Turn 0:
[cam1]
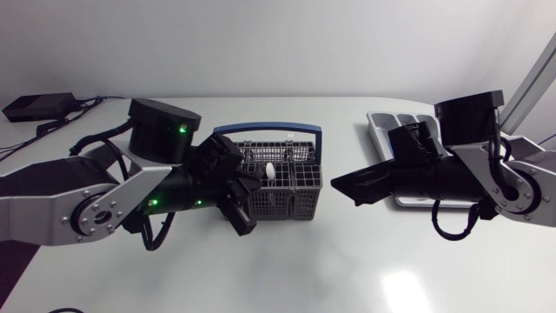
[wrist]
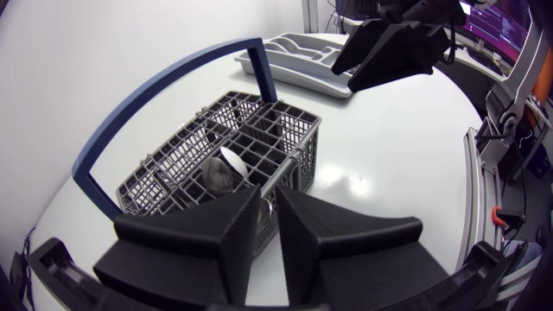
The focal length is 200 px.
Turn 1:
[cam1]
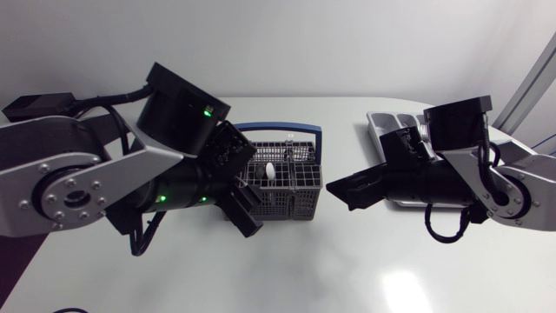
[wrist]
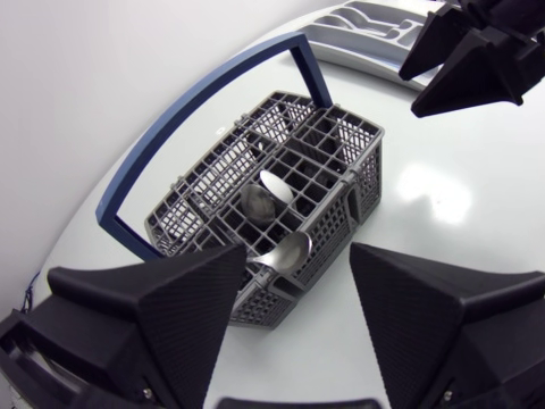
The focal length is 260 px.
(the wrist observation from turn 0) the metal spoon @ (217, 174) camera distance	15 centimetres.
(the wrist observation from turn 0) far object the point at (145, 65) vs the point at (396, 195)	The point at (145, 65).
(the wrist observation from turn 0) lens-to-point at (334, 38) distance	75 centimetres.
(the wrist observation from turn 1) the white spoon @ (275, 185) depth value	19 centimetres.
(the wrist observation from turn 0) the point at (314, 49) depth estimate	65 centimetres.
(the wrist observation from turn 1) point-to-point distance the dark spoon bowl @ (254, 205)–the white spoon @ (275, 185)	2 centimetres.
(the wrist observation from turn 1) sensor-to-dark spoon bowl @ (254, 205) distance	19 centimetres.
